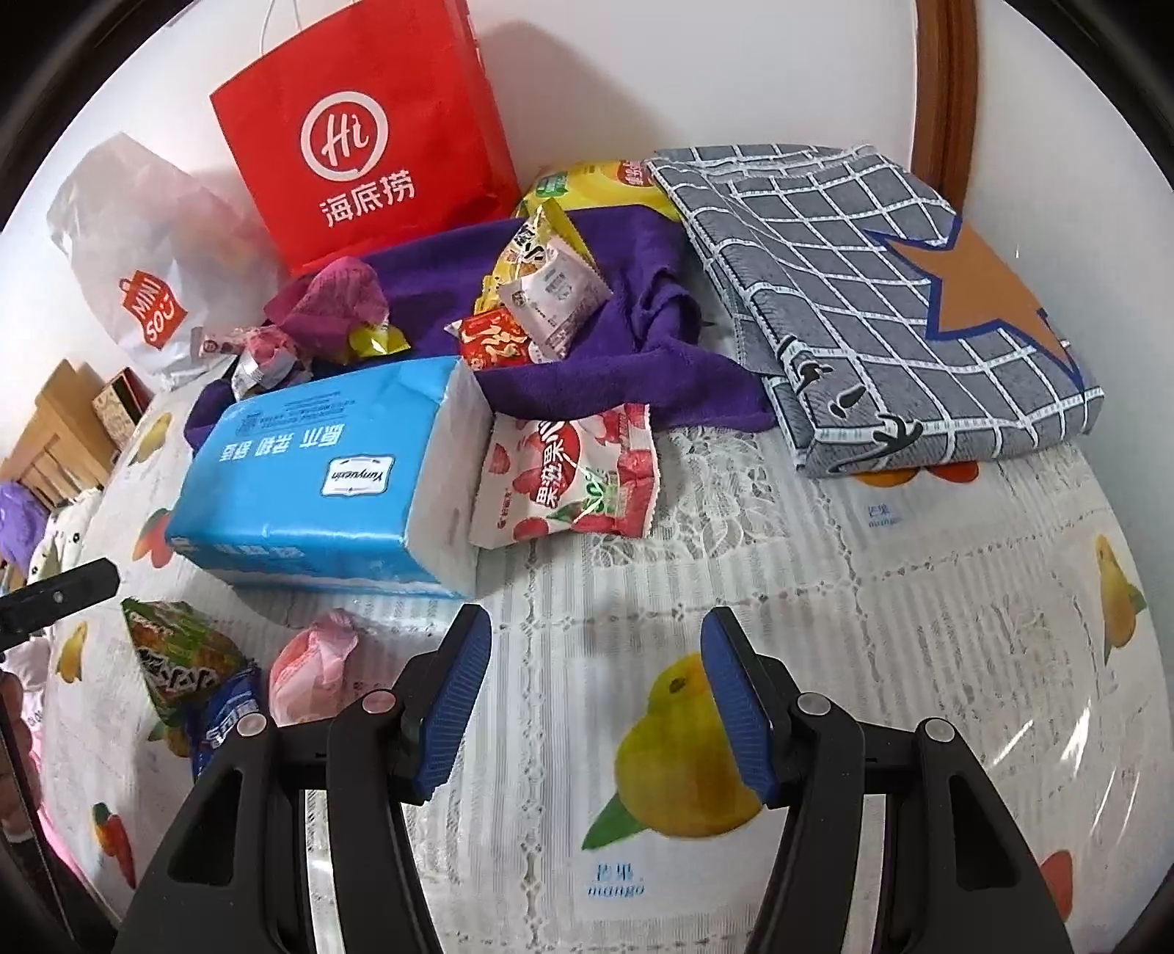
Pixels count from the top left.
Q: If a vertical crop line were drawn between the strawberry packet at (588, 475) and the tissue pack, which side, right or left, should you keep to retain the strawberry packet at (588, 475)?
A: Right
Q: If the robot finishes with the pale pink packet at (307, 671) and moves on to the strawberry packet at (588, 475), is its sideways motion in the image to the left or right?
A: Right
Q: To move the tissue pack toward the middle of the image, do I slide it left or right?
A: Right
